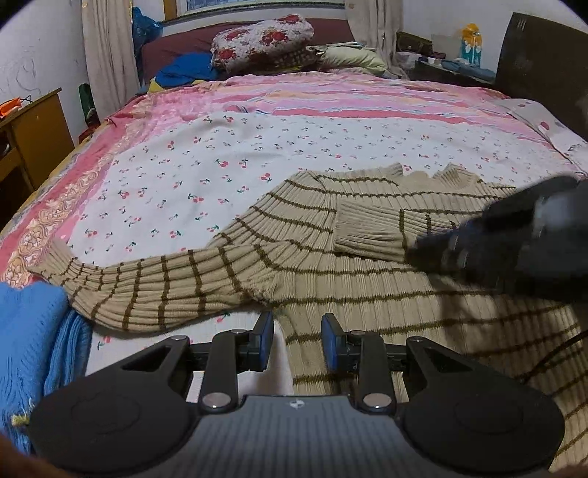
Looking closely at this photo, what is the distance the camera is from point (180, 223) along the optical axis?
27.5 centimetres

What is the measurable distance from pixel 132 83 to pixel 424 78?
2.141 m

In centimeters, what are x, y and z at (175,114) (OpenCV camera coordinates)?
(-32.4, -37.6, 61.5)

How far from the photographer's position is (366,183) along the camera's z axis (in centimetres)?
30.5

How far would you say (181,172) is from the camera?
33.7 cm

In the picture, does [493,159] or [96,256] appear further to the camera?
[493,159]

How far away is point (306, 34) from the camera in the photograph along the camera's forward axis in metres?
1.223

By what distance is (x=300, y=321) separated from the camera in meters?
0.179

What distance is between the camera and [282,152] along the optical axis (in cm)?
38.6

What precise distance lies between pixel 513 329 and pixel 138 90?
235.8 cm

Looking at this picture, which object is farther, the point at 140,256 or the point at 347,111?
the point at 347,111

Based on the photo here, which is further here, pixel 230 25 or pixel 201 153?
pixel 230 25

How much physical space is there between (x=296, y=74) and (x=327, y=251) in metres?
1.063

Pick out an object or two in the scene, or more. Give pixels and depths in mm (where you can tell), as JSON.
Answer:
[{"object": "blue cloth", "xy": [29, 349]}, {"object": "sleeve", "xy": [370, 235], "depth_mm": 222}, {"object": "cherry-print sheet", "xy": [220, 161], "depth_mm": 350}]

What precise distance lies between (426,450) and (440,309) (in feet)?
0.541

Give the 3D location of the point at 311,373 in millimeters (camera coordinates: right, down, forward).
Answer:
(9, 74, 161)

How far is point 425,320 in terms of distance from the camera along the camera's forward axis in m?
0.178

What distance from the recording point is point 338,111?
55.2cm
